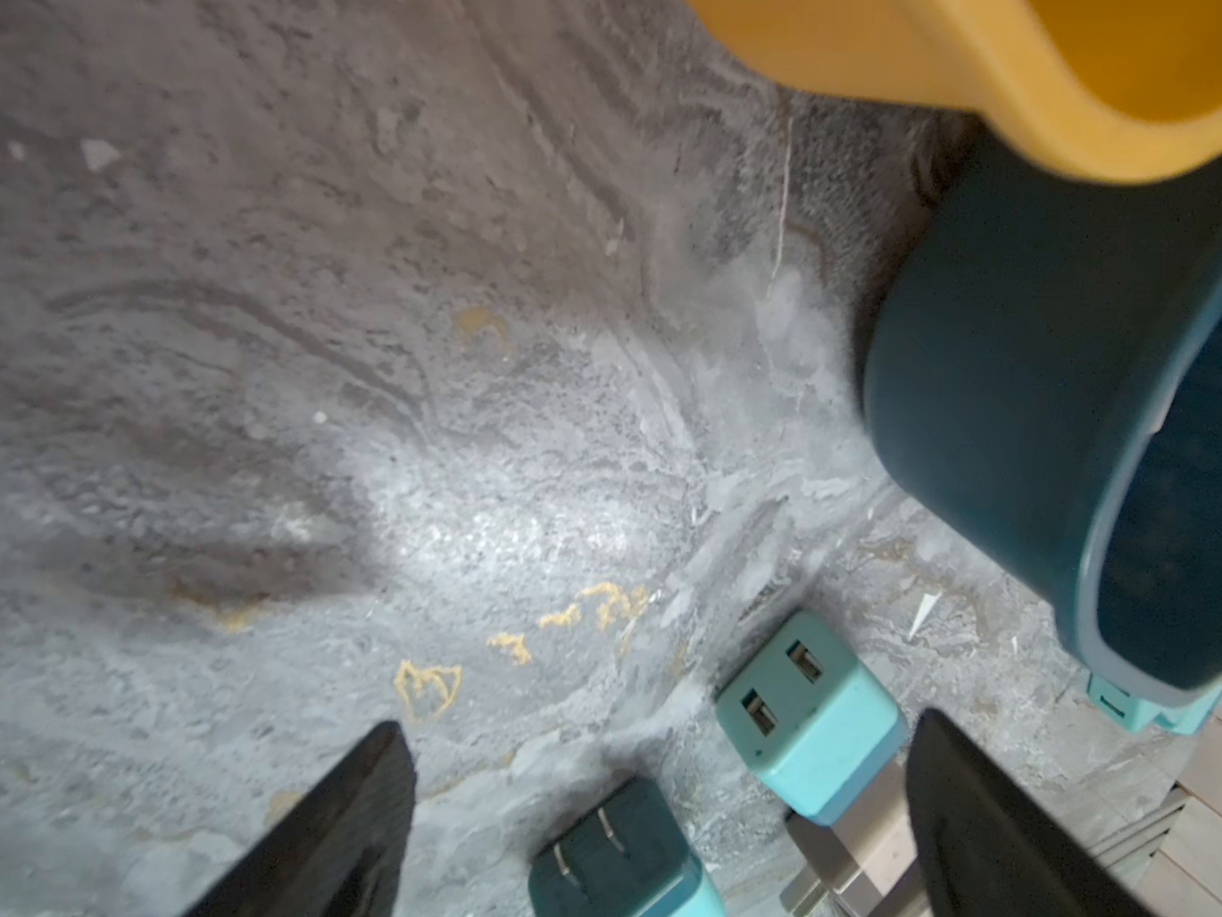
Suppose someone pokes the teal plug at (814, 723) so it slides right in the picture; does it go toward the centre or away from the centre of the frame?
Away from the centre.
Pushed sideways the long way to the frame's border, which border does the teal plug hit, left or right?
Left.
